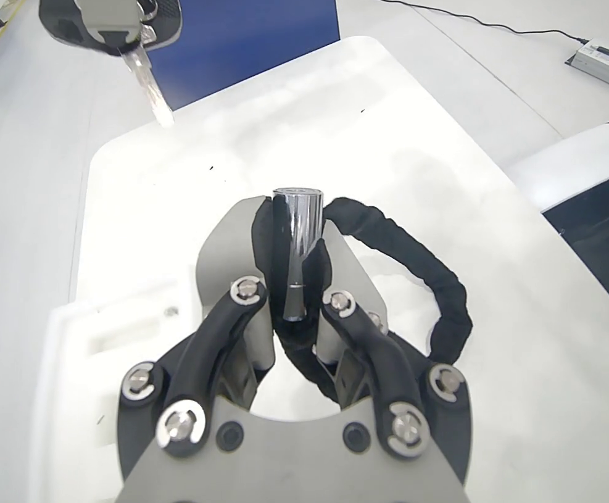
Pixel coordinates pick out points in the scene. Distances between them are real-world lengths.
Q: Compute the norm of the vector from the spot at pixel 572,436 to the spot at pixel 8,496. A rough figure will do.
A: 1557 mm
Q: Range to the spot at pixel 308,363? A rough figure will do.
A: 115 mm
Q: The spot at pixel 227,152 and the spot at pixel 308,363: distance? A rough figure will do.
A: 436 mm
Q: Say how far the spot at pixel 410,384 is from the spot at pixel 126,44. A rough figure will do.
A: 165 mm
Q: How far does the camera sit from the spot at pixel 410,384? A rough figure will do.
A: 70 mm
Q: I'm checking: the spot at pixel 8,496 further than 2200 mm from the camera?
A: No
